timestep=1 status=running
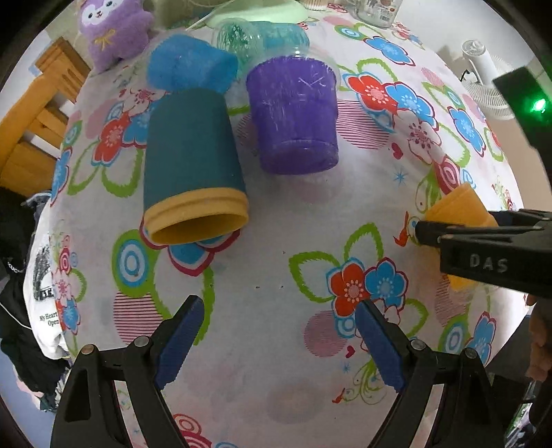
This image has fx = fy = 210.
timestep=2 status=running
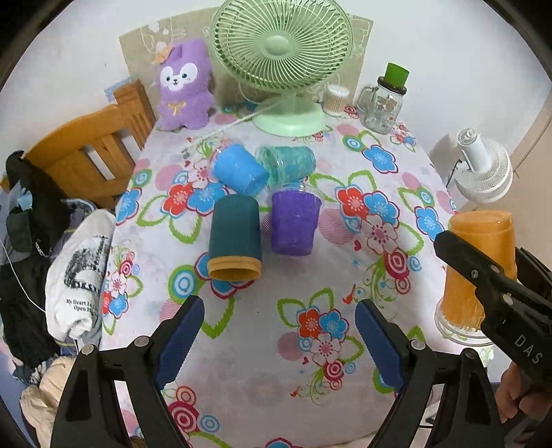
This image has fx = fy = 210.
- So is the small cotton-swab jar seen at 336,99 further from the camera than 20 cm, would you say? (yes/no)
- yes
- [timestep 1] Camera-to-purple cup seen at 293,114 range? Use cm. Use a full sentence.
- Seen from the camera, the purple cup seen at 293,114 lies at a depth of 10.8 cm.
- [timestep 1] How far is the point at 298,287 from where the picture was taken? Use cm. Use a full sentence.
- Seen from the camera, the point at 298,287 lies at a depth of 14.9 cm.
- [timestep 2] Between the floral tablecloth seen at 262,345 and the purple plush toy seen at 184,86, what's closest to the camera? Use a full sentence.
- Weighing the floral tablecloth seen at 262,345 against the purple plush toy seen at 184,86 for camera distance, the nearer is the floral tablecloth.
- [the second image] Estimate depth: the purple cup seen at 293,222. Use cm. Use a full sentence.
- Measured from the camera, the purple cup seen at 293,222 is 25.5 cm away.
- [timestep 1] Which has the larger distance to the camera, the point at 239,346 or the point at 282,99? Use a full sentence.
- From the camera's viewpoint, the farther of the point at 239,346 and the point at 282,99 is the point at 239,346.
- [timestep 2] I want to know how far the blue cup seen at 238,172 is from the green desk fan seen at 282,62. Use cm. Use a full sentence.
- Measured in 3D, the distance from the blue cup seen at 238,172 to the green desk fan seen at 282,62 is 18.7 cm.
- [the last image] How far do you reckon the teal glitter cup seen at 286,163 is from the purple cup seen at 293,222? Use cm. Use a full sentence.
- The distance from the teal glitter cup seen at 286,163 to the purple cup seen at 293,222 is 9.8 cm.
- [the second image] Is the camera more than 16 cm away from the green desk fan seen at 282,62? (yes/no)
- yes
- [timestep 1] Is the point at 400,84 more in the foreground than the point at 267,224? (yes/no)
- no
